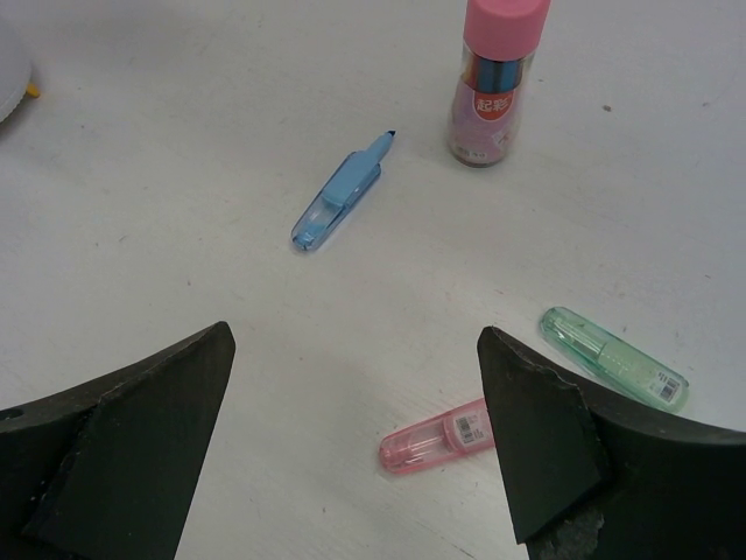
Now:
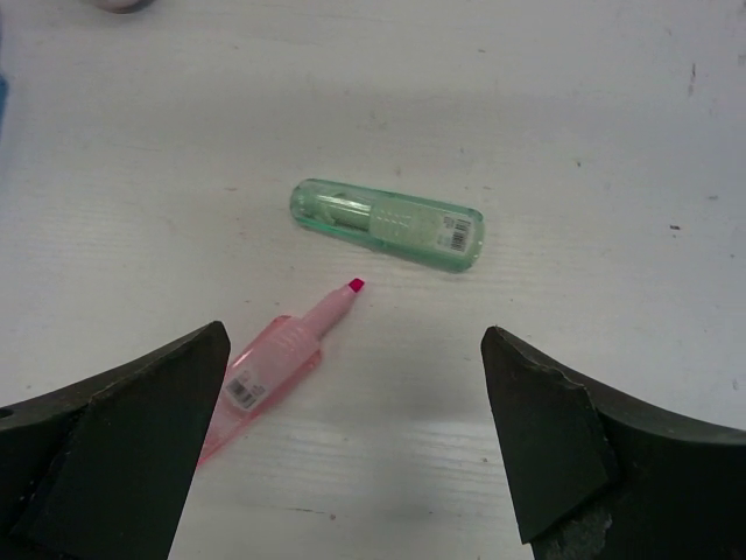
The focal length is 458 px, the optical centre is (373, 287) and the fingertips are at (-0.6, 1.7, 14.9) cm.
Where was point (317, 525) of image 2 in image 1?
out of view
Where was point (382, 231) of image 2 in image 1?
[609, 365]
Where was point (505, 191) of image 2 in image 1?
[706, 376]
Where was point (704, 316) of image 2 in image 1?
out of view
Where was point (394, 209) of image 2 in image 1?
[621, 353]
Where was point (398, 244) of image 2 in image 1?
[618, 377]
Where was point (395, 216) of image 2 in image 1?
[620, 360]
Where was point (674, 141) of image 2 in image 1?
out of view
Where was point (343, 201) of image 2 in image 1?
[582, 332]
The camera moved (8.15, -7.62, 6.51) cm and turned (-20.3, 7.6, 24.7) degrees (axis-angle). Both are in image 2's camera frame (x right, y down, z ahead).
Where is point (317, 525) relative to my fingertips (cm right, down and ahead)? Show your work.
Match in image 1: out of view, so can't triangulate
Estimated depth ≈ 20.4 cm
Right of the camera = (x − centre x) × depth ÷ focal length = (317 − 373) × 20.4 ÷ 458 = -2.5 cm
Down from the camera = (y − centre y) × depth ÷ focal length = (525 − 287) × 20.4 ÷ 458 = 10.6 cm
From the fingertips = (right, down, depth) − fingertips = (-2.5, 10.6, 20.4) − (-0.6, 1.7, 14.9) = (-1.9, 8.9, 5.5) cm
If I closed now, would that point be between the fingertips? no
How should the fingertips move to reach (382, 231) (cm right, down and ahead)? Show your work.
Match in image 1: (609, 365)
Lens distortion: small
With the camera's turn undone = (609, 365) rotated by (20.3, -7.6, -24.7) degrees = (521, 114)
Shift in x = 521 − 382 = 139 px
Pixels from centre = 521 − 373 = 148 px
Depth = (focal length × move right − pixels from centre × move ahead) ÷ shift = (458 × 8.15 − 148 × 6.51) ÷ 139 = (3732.7 − 963.48) ÷ 139 = 2769.22 ÷ 139 = 19.9 cm
Right of the camera = (x − centre x) × depth ÷ focal length = (382 − 373) × 19.9 ÷ 458 = 0.4 cm
Down from the camera = (y − centre y) × depth ÷ focal length = (231 − 287) × 19.9 ÷ 458 = -2.4 cm
From the fingertips = (right, down, depth) − fingertips = (0.4, -2.4, 19.9) − (-0.6, 1.7, 14.9) = (1.0, -4.1, 5.0) cm
If I closed now, would that point be between the fingertips? no
